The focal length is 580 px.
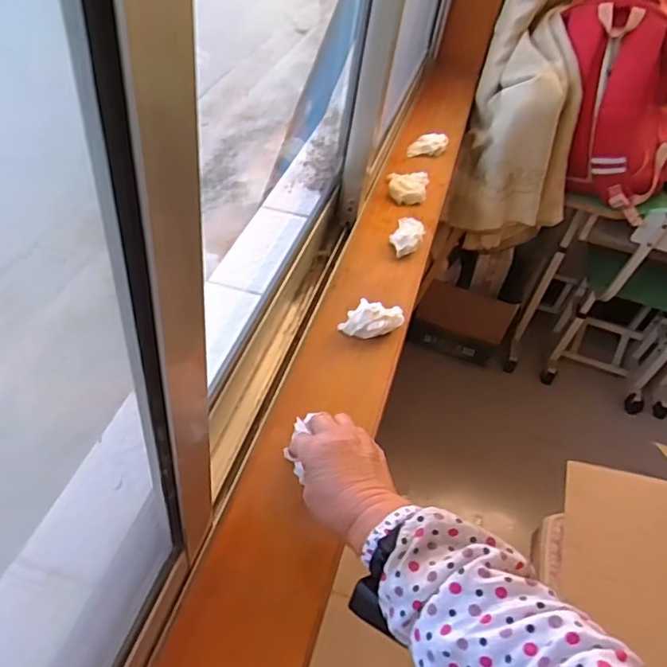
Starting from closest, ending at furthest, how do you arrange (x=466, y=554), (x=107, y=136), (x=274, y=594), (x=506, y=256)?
(x=107, y=136), (x=466, y=554), (x=274, y=594), (x=506, y=256)

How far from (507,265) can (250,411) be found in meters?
1.281

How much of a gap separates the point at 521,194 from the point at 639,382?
1.028 meters

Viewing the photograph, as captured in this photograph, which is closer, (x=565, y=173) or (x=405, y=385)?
(x=565, y=173)

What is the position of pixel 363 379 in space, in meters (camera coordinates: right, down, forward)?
(0.035, 0.054, 0.683)

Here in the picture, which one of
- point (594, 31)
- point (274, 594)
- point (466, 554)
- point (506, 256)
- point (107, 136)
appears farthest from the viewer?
point (506, 256)

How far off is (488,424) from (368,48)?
1.439m

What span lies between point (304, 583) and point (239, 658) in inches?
3.24

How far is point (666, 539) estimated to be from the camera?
818mm

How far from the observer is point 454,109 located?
1.277 metres

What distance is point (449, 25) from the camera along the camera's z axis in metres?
1.348

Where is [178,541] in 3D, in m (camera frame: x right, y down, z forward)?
(-0.118, 0.159, 0.442)

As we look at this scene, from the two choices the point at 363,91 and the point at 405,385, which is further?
the point at 405,385

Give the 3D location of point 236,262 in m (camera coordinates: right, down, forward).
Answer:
(-0.139, -0.102, 0.830)

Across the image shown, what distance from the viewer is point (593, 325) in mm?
1979

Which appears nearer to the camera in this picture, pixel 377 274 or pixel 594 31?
pixel 377 274

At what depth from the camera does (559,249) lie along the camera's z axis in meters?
1.665

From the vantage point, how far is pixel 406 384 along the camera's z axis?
6.075ft

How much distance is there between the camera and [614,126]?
4.371ft

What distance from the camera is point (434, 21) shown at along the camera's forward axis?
4.074 feet

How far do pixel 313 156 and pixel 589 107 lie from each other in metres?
0.639

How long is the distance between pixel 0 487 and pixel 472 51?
153.0 cm

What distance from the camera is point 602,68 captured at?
4.121ft
